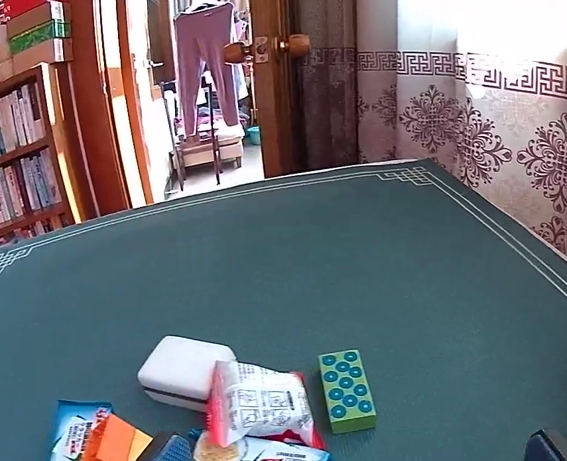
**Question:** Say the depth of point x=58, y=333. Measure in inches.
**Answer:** 14.2

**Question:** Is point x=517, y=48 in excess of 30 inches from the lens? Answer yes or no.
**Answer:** no

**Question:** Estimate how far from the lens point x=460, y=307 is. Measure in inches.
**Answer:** 12.8

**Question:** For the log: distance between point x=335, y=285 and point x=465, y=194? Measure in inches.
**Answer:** 11.2

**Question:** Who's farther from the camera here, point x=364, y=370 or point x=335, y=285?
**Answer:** point x=335, y=285

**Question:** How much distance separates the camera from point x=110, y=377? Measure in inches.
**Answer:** 11.9

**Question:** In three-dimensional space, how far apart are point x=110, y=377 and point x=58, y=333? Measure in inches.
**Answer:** 4.2

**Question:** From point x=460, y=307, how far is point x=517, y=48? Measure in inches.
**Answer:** 14.9

